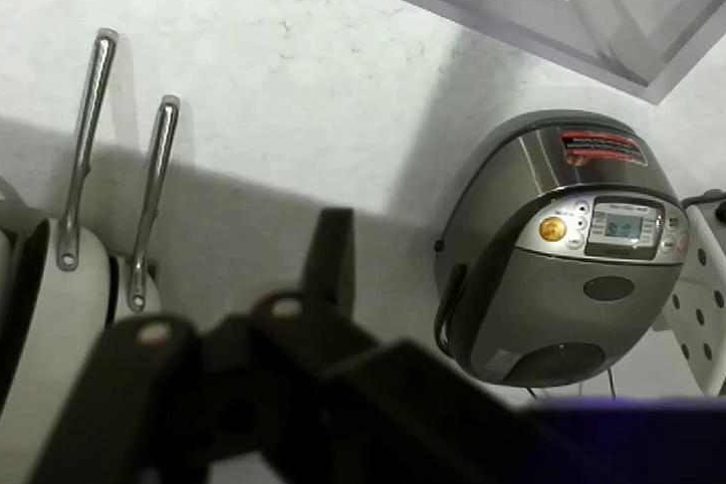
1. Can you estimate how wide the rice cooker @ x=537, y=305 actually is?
259 mm
